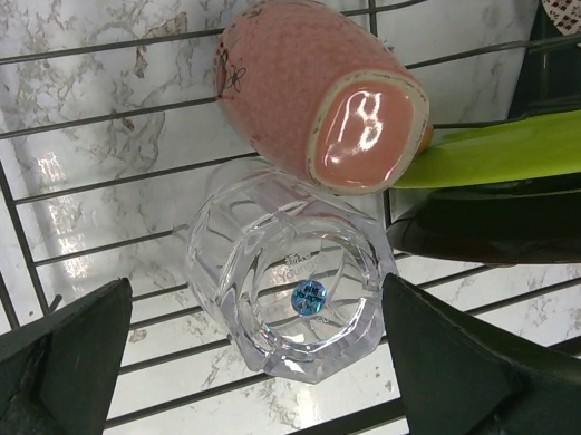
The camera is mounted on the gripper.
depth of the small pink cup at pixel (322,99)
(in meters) 0.134 m
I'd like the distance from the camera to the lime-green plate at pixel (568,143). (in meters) 0.145 m
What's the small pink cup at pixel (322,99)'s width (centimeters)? 5.5 cm
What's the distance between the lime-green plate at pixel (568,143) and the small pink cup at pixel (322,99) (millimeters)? 86 mm
